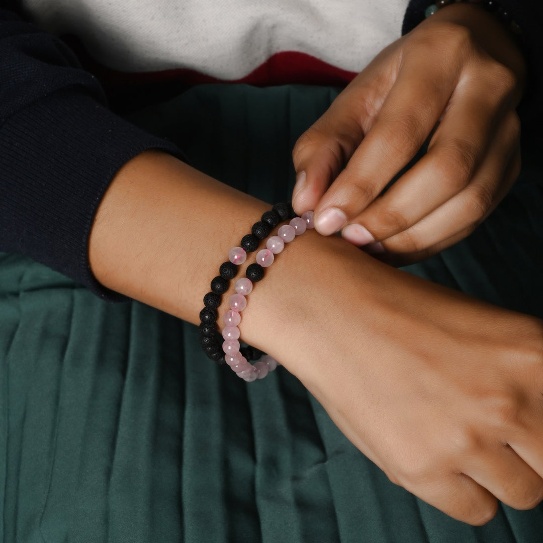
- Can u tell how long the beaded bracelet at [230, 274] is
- 0.071 m.
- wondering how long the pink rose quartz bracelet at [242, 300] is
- 0.076 m.
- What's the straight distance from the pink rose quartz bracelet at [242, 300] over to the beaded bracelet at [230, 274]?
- 0.012 m.
